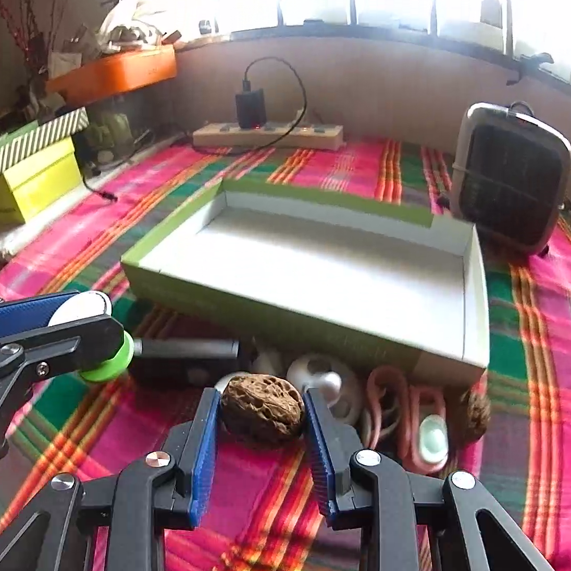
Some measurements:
Prompt: I'm curious how wide the brown walnut is. Roughly is fine.
Response: 0.03m

Prompt: Of the box and the brown walnut, which is a longer way from the camera?
a: the box
b: the brown walnut
Response: a

Prompt: Any idea how far the brown walnut located at (x=263, y=408) is from the black bar located at (x=187, y=356)?
a: 0.08m
b: 0.13m
c: 0.24m
d: 0.04m
Response: a

